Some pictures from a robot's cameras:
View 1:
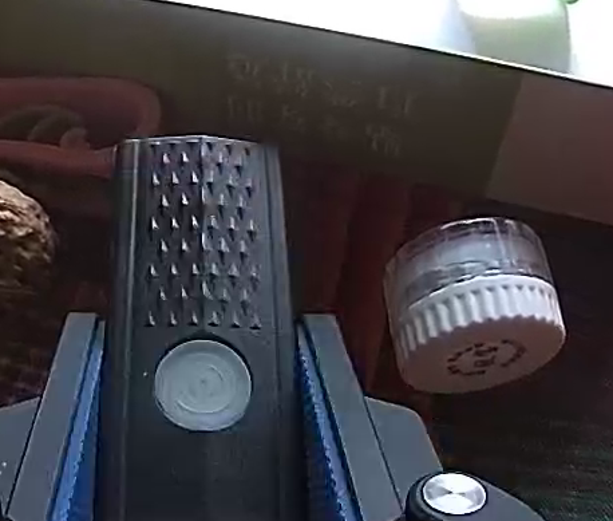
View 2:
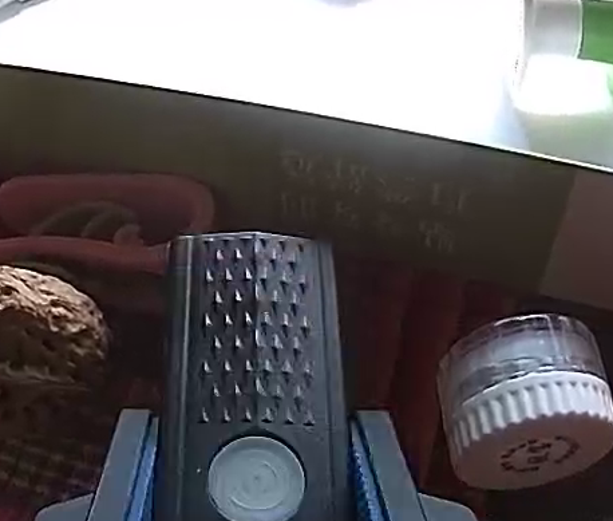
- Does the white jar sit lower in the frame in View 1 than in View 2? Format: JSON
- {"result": "no"}
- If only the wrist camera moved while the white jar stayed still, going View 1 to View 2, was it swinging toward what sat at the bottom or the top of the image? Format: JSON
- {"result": "the top"}
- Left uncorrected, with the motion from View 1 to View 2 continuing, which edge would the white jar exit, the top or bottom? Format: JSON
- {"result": "bottom"}
